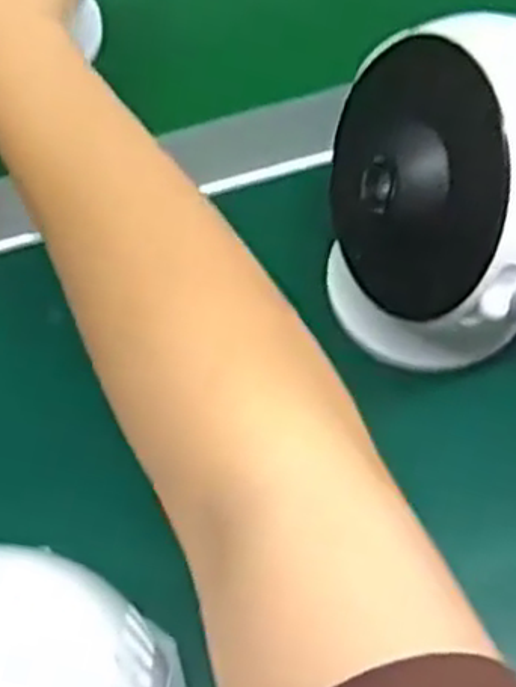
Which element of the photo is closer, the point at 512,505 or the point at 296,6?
the point at 512,505

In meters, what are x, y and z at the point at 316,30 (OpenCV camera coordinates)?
(0.032, -0.175, 0.570)

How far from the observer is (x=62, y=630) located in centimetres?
24.7

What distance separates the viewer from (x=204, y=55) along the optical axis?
0.552 meters

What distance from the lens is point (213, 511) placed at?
0.748 ft

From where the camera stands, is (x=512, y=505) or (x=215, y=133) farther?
(x=215, y=133)

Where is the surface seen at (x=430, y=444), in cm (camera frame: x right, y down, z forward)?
(7.4, 4.4, 41.4)

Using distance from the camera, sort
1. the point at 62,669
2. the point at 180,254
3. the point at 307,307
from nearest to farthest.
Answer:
the point at 62,669 < the point at 180,254 < the point at 307,307

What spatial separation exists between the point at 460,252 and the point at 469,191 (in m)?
0.020

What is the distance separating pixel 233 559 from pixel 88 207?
12.5cm

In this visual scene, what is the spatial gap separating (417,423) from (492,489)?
42mm

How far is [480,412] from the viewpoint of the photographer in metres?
0.412

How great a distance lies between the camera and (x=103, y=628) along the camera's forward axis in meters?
0.250

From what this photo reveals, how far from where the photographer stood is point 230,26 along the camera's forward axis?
0.564 meters

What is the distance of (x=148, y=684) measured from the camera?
0.822 ft

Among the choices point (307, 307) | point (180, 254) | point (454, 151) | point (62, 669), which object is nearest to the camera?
point (62, 669)

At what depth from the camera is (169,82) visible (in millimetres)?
538

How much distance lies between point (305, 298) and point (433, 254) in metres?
0.106

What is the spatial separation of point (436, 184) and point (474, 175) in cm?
1.6

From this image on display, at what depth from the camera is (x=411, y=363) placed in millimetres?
406

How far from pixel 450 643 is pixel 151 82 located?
40.4 centimetres

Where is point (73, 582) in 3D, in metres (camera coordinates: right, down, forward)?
(-0.052, 0.067, 0.261)

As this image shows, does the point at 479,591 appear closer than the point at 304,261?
Yes
